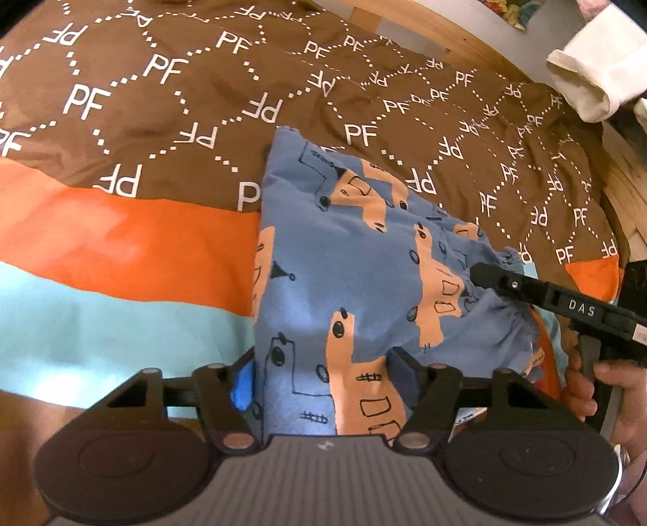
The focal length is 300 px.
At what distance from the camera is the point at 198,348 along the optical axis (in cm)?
14.3

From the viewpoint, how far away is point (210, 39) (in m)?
0.186

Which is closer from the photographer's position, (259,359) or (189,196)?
(259,359)

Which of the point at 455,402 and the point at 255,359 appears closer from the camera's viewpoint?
the point at 455,402

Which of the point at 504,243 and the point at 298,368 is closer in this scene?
the point at 298,368

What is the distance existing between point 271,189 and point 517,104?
0.481m

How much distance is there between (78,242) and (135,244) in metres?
0.038

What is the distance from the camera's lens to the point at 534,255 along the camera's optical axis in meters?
0.302

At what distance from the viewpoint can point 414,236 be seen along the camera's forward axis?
19.9 centimetres

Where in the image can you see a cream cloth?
(595, 77)

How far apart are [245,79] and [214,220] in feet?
0.453

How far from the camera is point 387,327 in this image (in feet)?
0.531

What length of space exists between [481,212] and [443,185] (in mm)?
57

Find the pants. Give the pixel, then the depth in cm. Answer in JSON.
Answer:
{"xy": [356, 259], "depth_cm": 16.7}

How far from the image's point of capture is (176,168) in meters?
0.180

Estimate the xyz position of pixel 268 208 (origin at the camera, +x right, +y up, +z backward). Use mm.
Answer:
(-33, 42, -168)

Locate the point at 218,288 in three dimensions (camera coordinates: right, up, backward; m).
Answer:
(-0.062, -0.005, -0.166)

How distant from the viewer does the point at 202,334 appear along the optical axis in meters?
0.148

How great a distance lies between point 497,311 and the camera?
0.632 feet

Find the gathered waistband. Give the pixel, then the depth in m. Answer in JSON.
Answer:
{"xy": [514, 324], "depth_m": 0.189}

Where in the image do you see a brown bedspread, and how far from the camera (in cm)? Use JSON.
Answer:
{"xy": [170, 81], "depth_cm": 17.4}
